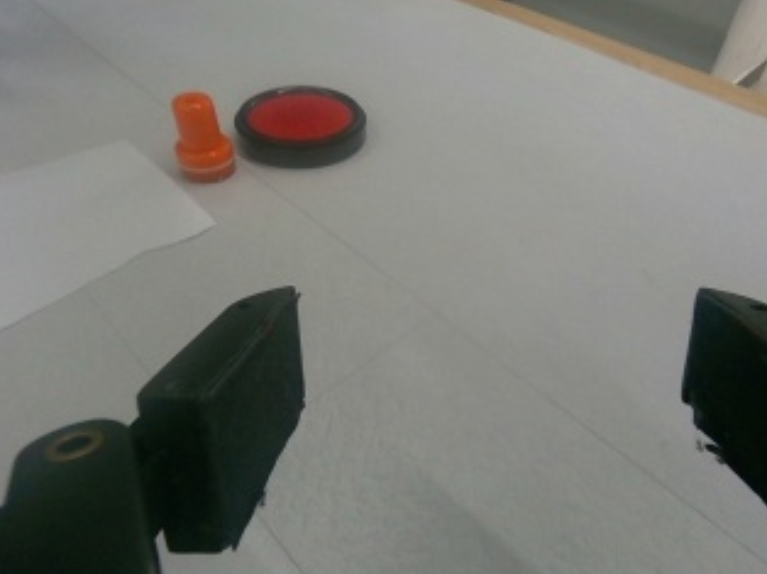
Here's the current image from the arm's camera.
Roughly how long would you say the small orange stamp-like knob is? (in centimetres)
4.0
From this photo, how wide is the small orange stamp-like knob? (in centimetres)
1.9
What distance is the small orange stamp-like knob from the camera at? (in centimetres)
25.0
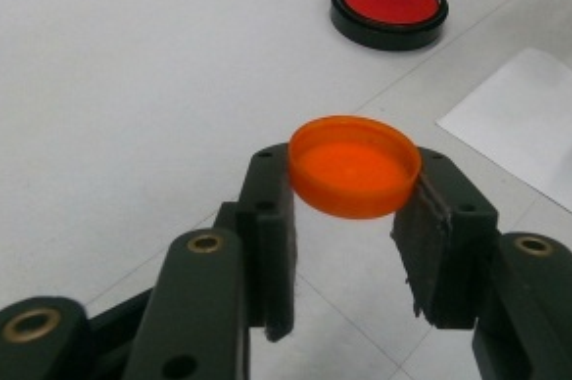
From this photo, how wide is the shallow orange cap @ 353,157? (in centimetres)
3.2
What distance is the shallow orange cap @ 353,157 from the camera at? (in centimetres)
10.9
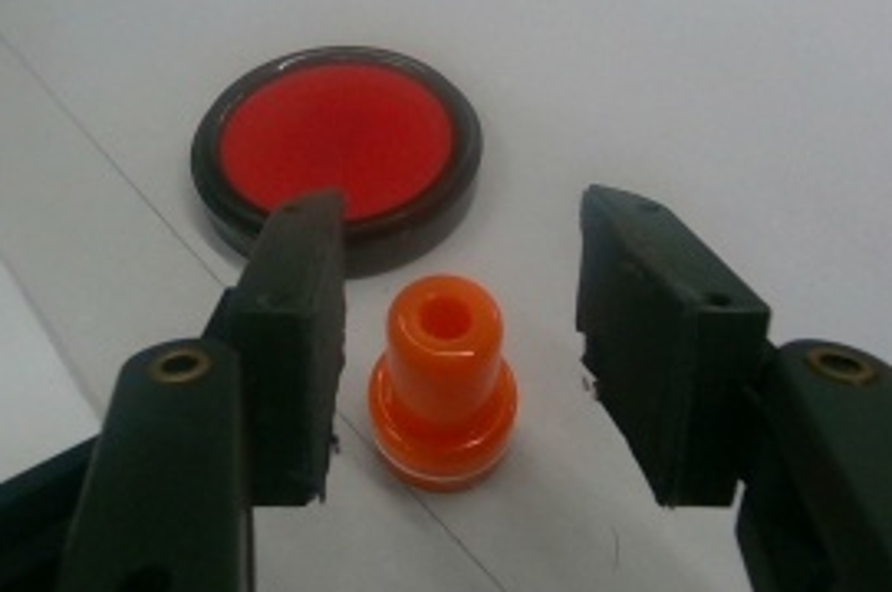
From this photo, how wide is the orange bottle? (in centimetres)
2.5
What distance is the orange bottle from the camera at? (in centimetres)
11.0
